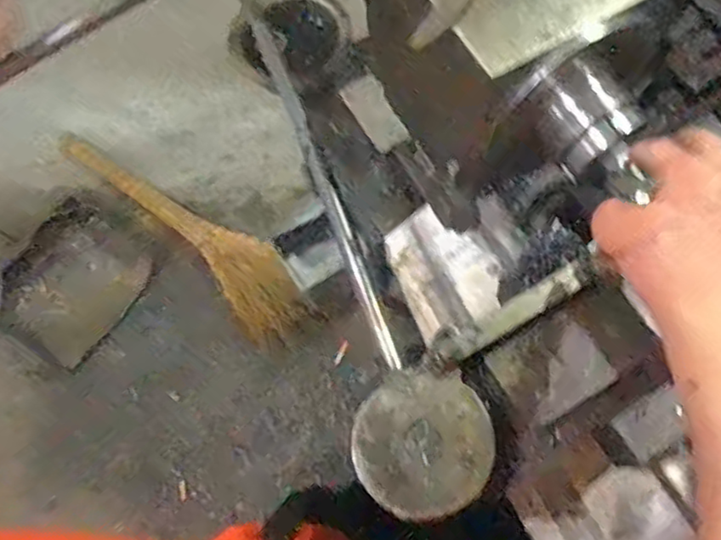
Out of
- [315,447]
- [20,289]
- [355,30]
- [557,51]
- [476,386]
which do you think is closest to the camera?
[557,51]

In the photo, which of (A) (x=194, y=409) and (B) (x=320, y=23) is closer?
(B) (x=320, y=23)

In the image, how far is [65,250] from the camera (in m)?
1.539

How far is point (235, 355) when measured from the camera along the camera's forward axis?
57.11 inches

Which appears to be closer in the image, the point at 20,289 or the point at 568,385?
the point at 568,385

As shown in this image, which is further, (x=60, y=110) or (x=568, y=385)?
(x=60, y=110)

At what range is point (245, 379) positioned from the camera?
1434 millimetres

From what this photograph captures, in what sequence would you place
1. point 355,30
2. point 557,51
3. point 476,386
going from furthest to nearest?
1. point 355,30
2. point 476,386
3. point 557,51

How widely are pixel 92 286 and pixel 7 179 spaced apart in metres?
0.286

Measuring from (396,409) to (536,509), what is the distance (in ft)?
0.780

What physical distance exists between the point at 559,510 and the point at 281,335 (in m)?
0.912

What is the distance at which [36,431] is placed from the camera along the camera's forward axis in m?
1.385

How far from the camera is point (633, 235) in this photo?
0.367 m

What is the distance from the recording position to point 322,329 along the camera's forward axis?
1438 mm

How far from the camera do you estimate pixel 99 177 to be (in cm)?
156.2

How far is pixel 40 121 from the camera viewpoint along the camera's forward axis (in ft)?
4.934

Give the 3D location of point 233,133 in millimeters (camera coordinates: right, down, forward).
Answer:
(-303, -327, 1620)

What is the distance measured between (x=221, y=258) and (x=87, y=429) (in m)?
0.444

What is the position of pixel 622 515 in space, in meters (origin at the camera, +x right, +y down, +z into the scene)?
(0.235, 0.221, 0.585)

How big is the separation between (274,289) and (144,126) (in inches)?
19.80

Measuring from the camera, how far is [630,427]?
50.2 centimetres

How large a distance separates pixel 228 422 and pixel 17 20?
987mm

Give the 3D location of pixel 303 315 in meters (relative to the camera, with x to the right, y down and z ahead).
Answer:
(-0.121, 0.098, 1.447)
